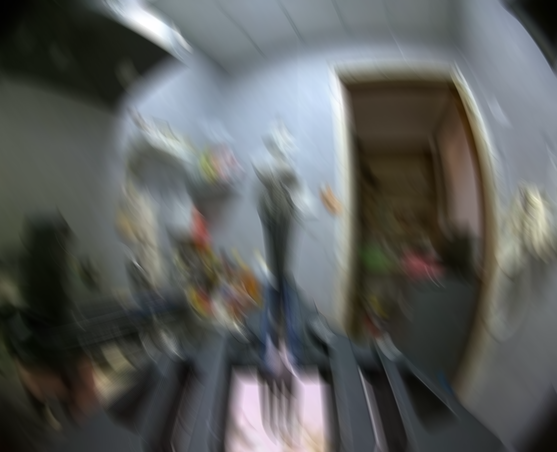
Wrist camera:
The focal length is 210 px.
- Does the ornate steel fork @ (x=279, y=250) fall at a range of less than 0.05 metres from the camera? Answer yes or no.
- no
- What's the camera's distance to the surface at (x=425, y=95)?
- 1.18 metres from the camera.
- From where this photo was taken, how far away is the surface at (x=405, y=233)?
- Close to 1.80 metres.
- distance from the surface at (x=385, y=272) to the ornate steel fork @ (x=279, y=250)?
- ~2.04 metres
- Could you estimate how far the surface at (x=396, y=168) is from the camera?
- It's about 1.89 metres away.
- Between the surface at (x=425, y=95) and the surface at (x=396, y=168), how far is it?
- About 0.85 metres.
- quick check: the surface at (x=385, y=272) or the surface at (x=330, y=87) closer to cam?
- The closer one is the surface at (x=330, y=87).
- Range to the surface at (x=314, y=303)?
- The depth is 0.85 metres.
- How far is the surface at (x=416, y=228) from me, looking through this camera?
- The camera is 1.75 metres from the surface at (x=416, y=228).
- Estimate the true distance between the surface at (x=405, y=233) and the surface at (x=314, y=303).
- Roughly 1.47 metres in a straight line.
